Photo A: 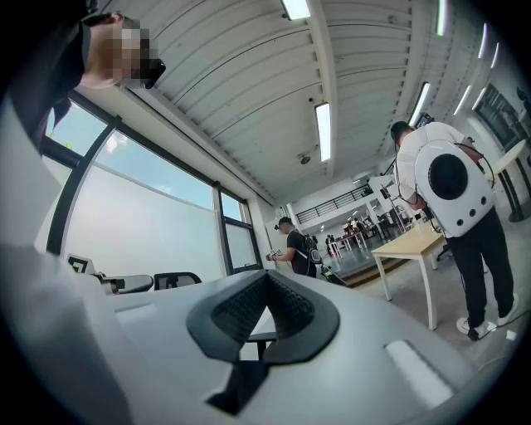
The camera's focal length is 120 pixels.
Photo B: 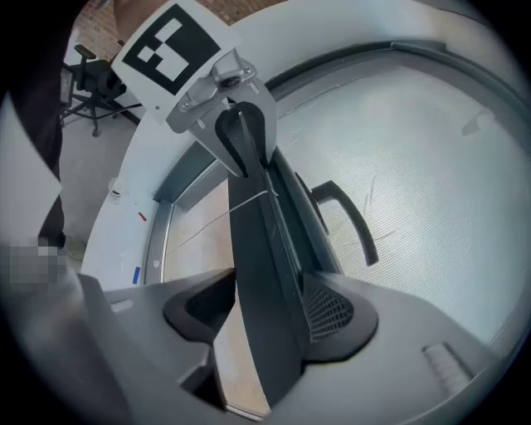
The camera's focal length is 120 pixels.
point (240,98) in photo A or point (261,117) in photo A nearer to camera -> point (240,98) in photo A
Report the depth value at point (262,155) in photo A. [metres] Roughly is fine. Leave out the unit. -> 2.2
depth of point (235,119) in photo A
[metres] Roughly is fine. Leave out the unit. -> 1.5
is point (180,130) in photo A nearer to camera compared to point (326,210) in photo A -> yes
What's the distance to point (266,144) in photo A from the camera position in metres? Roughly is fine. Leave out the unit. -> 2.0
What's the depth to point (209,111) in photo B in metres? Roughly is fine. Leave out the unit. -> 0.1
